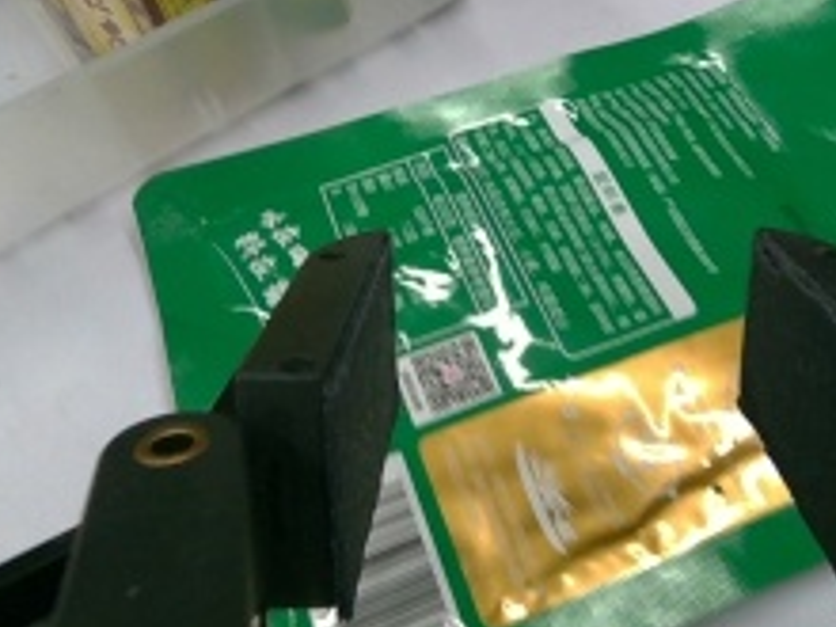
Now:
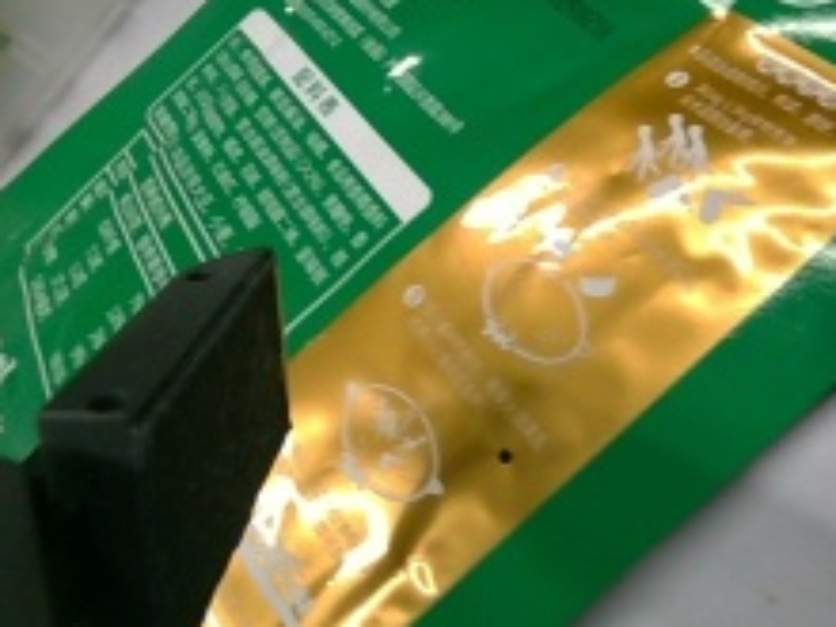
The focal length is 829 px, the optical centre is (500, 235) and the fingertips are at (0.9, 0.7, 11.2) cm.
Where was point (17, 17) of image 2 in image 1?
[360, 8]
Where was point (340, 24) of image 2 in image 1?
[633, 153]
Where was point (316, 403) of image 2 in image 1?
[597, 410]
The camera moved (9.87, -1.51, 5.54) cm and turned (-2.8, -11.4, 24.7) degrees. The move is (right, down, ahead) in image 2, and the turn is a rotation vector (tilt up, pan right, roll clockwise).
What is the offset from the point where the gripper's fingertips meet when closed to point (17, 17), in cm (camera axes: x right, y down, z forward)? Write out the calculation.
Match in image 1: (360, 8)
Lens distortion: small
Without the rotation = (360, 8) rotated by (2.8, 11.4, -24.7) degrees = (431, 15)
Disparity in x = 431 - 17 = 414 px
Pixels from centre = 431 - 500 = -69 px
Depth = (focal length × move right - pixels from centre × move ahead) / disparity = (829 × 9.87 - (-69) × 5.54) / 414 = (8182.23 - (-382.26)) / 414 = 8564.49 / 414 = 20.7 cm
Right of the camera ≈ -12.2 cm
Down from the camera ≈ -5.5 cm
From the fingertips = (right, down, depth) - fingertips = (-12.2, -5.5, 20.7) - (0.9, 0.7, 11.2) = (-13.1, -6.2, 9.5) cm
If I closed now, would that point be between the fingertips? no
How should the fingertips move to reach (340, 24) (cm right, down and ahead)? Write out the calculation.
Match in image 1: (633, 153)
Lens distortion: small
Without the rotation = (633, 153) rotated by (2.8, 11.4, -24.7) degrees = (747, 21)
Disparity in x = 747 - 340 = 407 px
Pixels from centre = 747 - 500 = 247 px
Depth = (focal length × move right - pixels from centre × move ahead) / disparity = (829 × 9.87 - 247 × 5.54) / 407 = (8182.23 - 1368.38) / 407 = 6813.85 / 407 = 16.7 cm
Right of the camera = (x - centre x) × depth / focal length = (340 - 500) × 16.7 / 829 = -3.2 cm
Down from the camera = (y - centre y) × depth / focal length = (24 - 235) × 16.7 / 829 = -4.3 cm
From the fingertips = (right, down, depth) - fingertips = (-3.2, -4.3, 16.7) - (0.9, 0.7, 11.2) = (-4.1, -5.0, 5.5) cm
If I closed now, would that point be between the fingertips? no
